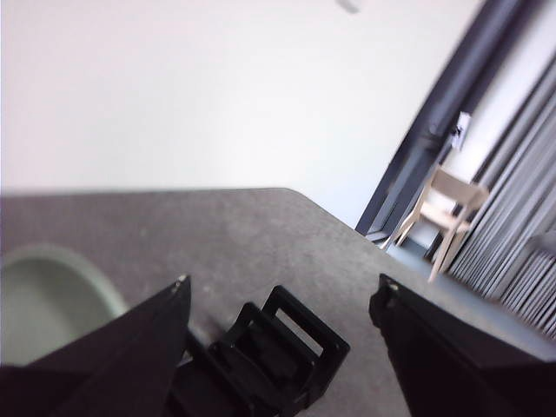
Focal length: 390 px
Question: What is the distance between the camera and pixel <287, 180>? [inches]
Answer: About 42.7 in

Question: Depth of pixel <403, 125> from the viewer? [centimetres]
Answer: About 143.1 cm

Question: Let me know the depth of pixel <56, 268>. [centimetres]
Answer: About 22.9 cm

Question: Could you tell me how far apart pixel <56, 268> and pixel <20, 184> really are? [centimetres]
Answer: About 45.2 cm

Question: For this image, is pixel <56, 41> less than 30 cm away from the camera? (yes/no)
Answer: No

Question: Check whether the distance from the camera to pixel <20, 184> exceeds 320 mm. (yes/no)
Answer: Yes

